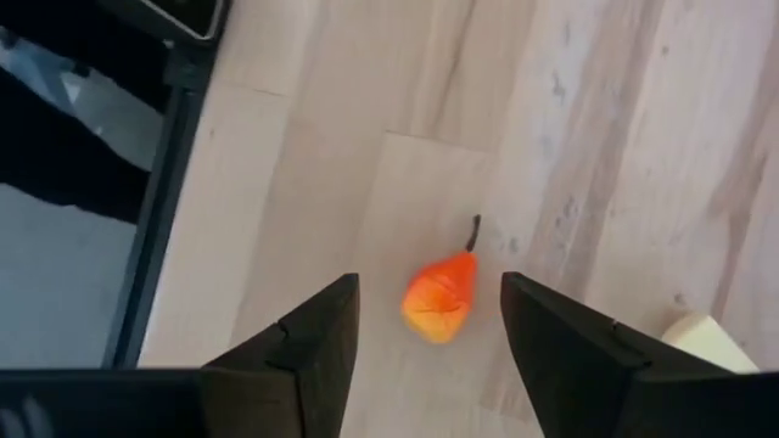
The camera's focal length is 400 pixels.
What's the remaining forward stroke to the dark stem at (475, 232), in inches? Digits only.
2.2
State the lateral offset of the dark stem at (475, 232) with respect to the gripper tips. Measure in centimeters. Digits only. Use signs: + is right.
+2.4
